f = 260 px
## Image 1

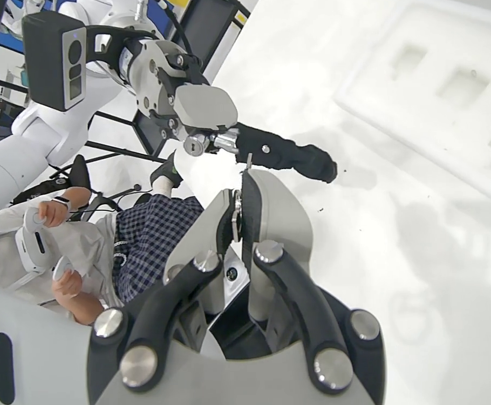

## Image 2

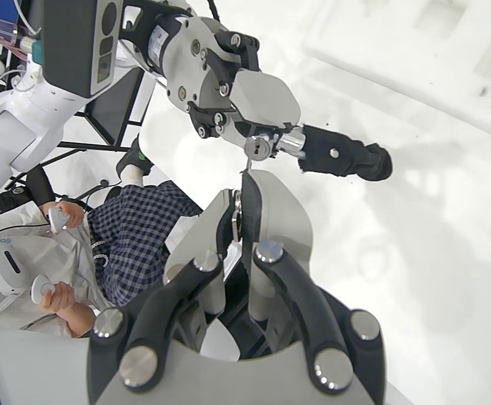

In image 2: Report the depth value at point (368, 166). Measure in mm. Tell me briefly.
219mm.

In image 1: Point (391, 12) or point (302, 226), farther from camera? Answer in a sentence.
The more distant is point (391, 12).

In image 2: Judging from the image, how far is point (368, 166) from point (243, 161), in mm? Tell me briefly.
Looks like 339mm.

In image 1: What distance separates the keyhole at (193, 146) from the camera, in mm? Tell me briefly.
212mm or so.

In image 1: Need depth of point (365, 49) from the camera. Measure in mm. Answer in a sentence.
Point (365, 49) sits about 415mm away.

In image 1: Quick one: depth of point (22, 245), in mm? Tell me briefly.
Estimated at 753mm.

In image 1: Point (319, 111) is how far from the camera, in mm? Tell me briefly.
About 498mm.

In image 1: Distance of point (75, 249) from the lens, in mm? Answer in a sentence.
It's 870mm away.

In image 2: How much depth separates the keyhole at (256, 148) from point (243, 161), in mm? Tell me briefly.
Something like 363mm.

